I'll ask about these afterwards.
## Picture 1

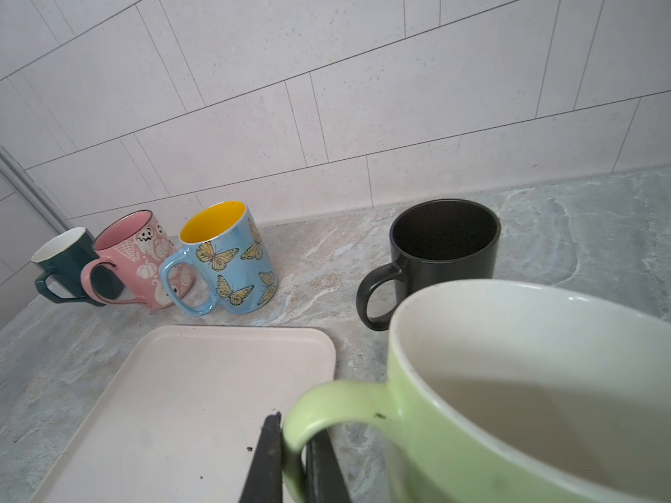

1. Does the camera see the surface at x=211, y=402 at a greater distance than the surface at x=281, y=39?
no
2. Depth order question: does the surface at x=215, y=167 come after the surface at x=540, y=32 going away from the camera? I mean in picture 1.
yes
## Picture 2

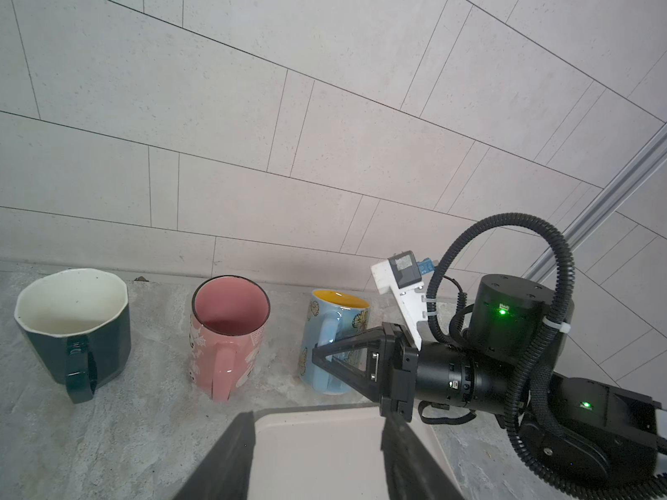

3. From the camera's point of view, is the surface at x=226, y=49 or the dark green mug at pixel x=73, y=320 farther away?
the surface at x=226, y=49
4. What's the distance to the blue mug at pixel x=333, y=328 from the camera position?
The blue mug at pixel x=333, y=328 sits about 31.7 centimetres away.
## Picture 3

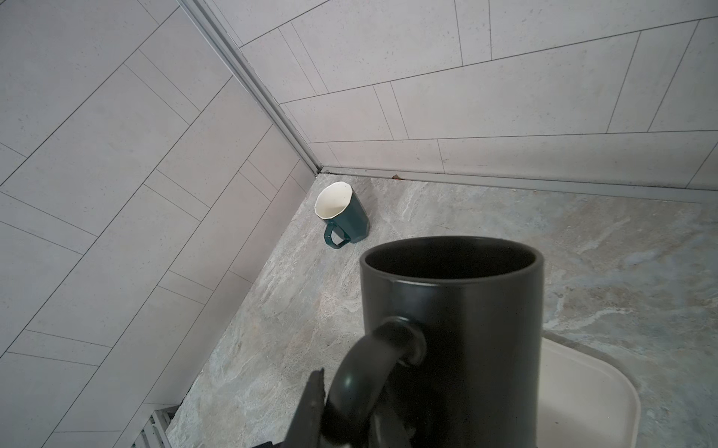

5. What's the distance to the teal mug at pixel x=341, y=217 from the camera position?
Around 46.9 centimetres.
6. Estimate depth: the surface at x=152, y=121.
I'd say 49.9 centimetres.
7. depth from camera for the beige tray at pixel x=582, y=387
It's roughly 28.8 centimetres from the lens.
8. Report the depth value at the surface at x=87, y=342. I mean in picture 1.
That's 37.6 centimetres.
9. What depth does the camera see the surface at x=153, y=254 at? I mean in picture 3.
I'd estimate 54.2 centimetres.
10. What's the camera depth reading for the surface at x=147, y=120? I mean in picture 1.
The depth is 46.0 centimetres.
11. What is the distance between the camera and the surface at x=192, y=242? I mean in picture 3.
59.5 centimetres from the camera.
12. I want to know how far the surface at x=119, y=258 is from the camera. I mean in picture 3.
Somewhere near 50.3 centimetres.
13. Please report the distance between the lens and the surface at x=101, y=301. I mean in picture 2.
29.6 centimetres or so.
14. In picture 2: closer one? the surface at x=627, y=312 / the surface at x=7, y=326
That's the surface at x=7, y=326.
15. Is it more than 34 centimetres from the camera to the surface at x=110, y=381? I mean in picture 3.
yes
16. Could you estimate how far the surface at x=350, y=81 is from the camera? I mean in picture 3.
About 48.2 centimetres from the camera.
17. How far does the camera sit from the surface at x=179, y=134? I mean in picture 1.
Roughly 47.0 centimetres from the viewpoint.
